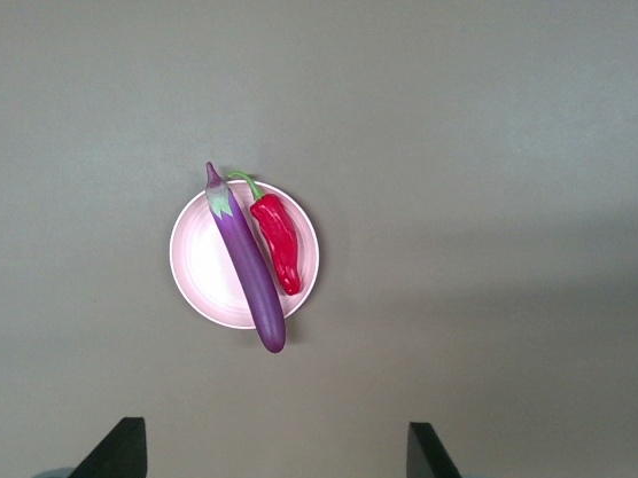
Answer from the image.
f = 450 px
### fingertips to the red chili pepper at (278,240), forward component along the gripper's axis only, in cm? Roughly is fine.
41 cm

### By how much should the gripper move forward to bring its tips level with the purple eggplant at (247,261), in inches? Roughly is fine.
15 in

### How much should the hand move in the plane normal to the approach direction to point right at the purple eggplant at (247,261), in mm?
left: 62 mm, up: 50 mm

